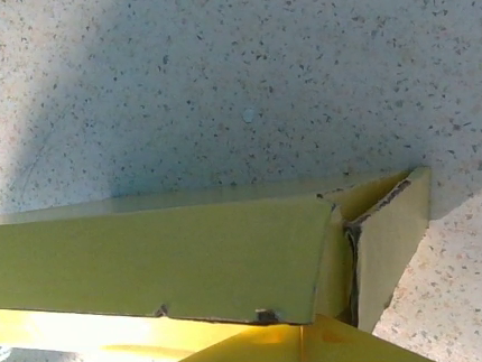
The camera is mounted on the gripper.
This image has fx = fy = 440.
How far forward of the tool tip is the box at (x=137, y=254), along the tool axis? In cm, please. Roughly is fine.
Approximately 2 cm.
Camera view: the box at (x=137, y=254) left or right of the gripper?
Left.
